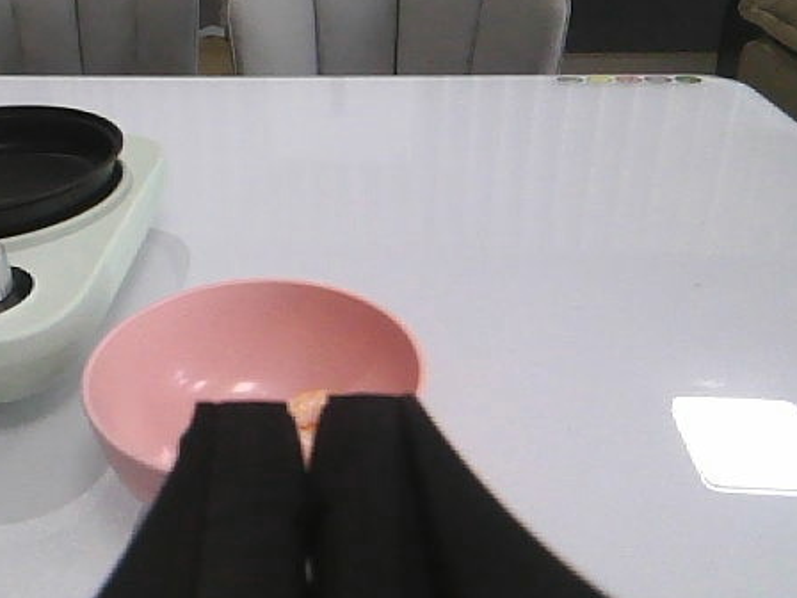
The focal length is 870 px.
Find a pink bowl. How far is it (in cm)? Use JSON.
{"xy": [258, 339], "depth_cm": 39.3}
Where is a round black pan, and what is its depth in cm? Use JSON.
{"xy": [0, 169], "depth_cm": 53.8}
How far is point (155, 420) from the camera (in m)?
0.360
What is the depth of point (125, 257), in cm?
45.8
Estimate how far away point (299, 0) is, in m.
1.292
